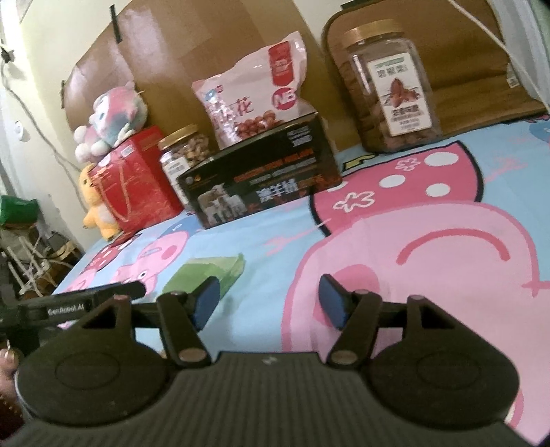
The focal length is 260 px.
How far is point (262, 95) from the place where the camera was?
395mm

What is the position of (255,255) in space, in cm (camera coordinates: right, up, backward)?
(-1.3, -3.2, -23.4)

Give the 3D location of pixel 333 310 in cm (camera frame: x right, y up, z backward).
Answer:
(2.8, -4.0, -10.6)

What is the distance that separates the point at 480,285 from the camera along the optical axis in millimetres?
101

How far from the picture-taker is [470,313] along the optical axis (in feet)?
0.308

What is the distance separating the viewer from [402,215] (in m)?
0.184

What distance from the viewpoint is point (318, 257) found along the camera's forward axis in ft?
0.620

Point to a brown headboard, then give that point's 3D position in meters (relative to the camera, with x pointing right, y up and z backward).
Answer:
[206, 45], at (-0.125, 0.351, -0.416)

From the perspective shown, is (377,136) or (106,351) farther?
(377,136)

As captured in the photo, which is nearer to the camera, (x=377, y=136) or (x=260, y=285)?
(x=260, y=285)

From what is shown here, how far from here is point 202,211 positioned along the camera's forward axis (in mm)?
339

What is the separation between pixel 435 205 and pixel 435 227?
1.13 inches

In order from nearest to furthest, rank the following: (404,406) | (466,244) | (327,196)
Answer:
(404,406) < (466,244) < (327,196)

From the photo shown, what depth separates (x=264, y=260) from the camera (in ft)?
0.723

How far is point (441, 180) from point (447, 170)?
0.020m

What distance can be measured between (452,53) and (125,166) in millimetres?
665

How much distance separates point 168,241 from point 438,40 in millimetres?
570

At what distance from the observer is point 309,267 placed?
185 mm
